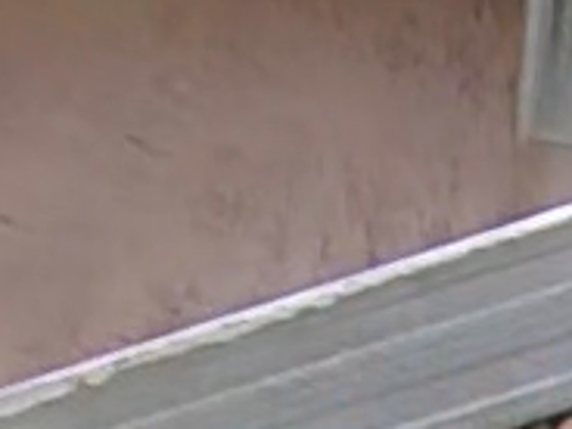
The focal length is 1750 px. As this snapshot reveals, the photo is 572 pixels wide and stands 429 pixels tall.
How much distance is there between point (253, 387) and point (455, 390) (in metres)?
0.05

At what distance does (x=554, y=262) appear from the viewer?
448 millimetres

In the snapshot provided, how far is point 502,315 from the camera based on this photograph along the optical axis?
451mm

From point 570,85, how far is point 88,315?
145mm

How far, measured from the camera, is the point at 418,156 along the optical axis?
1.530 ft

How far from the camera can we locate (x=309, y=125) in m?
0.47

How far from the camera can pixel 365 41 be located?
46.5 cm

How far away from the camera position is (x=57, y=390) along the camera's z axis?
465 mm

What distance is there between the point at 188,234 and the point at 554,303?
0.10 metres

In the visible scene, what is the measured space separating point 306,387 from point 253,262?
0.04 m

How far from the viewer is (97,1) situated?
1.557ft

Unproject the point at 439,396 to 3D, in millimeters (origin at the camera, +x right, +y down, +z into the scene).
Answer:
(40, 47, 456)

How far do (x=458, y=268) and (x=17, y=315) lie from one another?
12.4 centimetres

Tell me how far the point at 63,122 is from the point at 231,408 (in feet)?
0.30

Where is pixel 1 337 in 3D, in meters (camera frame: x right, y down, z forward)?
(-0.078, 0.033, 0.486)

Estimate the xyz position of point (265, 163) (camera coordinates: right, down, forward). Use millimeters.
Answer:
(-5, -14, 473)

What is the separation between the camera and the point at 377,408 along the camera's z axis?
458 millimetres

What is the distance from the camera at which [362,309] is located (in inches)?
17.94
